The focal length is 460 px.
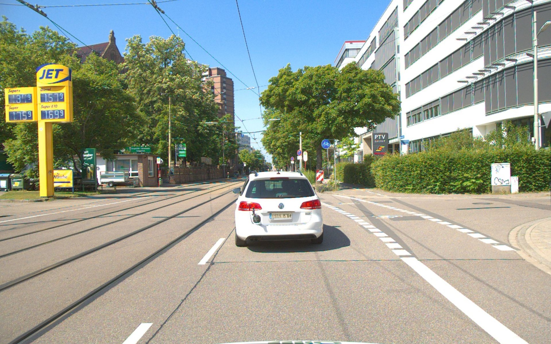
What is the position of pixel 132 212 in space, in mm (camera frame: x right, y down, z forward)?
(-6024, 1686, 18953)

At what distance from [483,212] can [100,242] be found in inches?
427

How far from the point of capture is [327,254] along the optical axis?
8.37m

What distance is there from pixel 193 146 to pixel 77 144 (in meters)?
43.0

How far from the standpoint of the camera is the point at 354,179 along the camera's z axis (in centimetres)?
4050

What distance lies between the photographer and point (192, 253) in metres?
8.84

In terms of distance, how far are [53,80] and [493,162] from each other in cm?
2548

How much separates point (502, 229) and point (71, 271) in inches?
359

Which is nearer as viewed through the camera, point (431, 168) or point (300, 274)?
point (300, 274)

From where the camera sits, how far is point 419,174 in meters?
23.6

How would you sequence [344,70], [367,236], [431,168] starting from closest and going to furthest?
[367,236]
[431,168]
[344,70]

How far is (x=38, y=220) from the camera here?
55.2 ft

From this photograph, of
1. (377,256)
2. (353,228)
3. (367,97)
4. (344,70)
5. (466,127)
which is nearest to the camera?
(377,256)

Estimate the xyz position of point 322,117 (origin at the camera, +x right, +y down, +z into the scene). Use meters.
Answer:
(2.78, -3.30, 30.65)

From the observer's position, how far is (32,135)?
110 feet

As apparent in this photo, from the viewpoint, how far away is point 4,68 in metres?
48.0

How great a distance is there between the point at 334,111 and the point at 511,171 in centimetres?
1214

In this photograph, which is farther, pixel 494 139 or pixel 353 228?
pixel 494 139

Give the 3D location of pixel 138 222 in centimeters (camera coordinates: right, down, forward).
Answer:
(-455, 162, 1489)

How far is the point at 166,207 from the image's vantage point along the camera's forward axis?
2123cm

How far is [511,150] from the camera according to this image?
22153 mm

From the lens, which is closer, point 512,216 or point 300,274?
point 300,274

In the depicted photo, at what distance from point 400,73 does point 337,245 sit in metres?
48.1
